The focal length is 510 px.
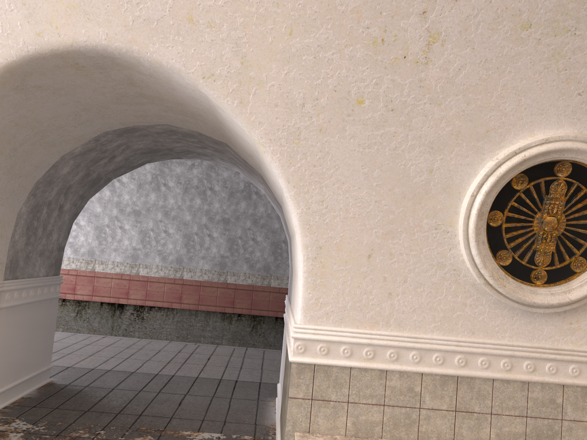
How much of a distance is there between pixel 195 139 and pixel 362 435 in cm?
332

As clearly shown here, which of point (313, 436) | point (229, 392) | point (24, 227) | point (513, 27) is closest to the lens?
point (513, 27)

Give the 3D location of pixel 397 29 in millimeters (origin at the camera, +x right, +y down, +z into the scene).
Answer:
(608, -1113, 2969)

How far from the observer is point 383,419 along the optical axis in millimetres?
3497

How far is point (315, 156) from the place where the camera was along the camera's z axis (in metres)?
3.36

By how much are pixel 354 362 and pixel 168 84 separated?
232 centimetres

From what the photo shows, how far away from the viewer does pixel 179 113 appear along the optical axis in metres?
4.32

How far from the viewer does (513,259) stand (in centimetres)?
388

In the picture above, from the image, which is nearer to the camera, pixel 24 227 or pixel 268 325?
pixel 24 227

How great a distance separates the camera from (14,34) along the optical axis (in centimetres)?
305

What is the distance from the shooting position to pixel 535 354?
3.55 m

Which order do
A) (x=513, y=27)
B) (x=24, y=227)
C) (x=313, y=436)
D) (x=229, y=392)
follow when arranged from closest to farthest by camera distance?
(x=513, y=27), (x=313, y=436), (x=24, y=227), (x=229, y=392)

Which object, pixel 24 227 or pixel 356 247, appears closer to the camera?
pixel 356 247

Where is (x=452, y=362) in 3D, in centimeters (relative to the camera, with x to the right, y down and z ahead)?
(110, 100, 354)

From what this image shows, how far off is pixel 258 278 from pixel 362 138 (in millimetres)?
8632

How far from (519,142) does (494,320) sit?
124 centimetres

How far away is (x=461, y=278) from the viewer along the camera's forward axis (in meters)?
3.54

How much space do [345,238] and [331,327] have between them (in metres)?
0.63

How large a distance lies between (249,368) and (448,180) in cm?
507

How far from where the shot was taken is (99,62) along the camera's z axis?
331 centimetres

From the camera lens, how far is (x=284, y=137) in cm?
331

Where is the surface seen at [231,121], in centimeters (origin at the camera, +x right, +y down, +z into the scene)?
(-43, -68, 353)

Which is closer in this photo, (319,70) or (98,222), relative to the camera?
(319,70)
